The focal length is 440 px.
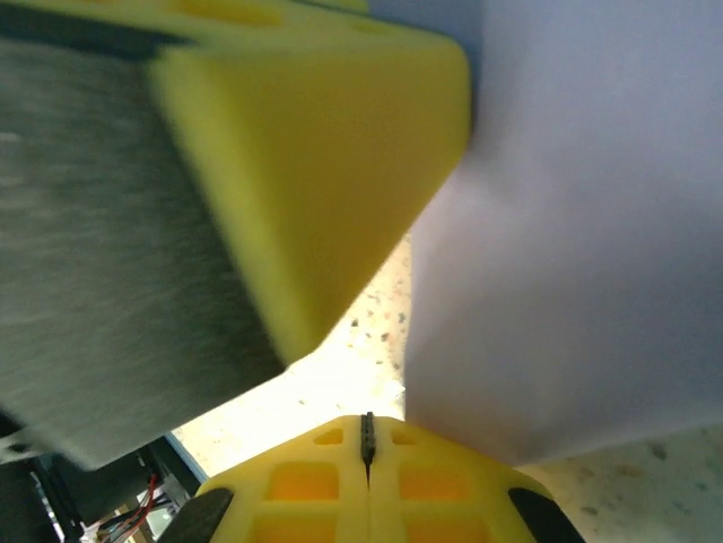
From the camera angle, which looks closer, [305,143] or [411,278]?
[305,143]

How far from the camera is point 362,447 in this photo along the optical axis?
75 mm

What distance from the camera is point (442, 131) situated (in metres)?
0.055

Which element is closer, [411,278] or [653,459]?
[653,459]

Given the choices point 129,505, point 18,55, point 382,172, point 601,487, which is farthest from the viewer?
point 129,505

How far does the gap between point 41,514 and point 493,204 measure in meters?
0.377

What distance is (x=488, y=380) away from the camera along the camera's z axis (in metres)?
0.078

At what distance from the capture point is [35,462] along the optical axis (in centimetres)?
31.9

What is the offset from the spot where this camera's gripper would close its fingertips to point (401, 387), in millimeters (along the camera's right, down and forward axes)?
(7, -10, 4)

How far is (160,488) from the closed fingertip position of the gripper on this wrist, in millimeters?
345

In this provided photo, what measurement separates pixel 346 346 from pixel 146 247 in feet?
0.243

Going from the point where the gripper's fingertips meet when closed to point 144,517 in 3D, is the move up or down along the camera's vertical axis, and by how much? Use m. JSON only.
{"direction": "down", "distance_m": 0.155}

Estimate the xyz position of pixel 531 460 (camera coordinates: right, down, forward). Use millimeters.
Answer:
(30, 32, 77)

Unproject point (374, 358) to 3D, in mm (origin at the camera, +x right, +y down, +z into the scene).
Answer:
(3, 18, 100)

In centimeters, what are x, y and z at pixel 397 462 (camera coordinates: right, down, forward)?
(0.5, 2.9, 7.0)

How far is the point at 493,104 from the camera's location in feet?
0.194

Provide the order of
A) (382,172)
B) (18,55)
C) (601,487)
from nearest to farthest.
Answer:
(18,55) → (382,172) → (601,487)

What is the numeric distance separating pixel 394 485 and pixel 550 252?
40 millimetres

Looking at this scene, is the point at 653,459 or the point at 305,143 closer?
the point at 305,143

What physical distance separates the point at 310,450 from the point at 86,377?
0.130ft

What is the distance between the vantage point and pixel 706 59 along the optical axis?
0.042 metres

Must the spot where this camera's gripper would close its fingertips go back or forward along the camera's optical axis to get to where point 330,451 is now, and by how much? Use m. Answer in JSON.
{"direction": "back", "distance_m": 0.020}

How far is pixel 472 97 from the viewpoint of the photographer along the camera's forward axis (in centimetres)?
6.1

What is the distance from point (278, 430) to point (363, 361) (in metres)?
0.074

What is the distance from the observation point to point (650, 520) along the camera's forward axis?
6.5cm

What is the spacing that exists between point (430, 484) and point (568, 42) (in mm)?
64

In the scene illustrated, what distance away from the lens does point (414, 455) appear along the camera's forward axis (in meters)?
0.072
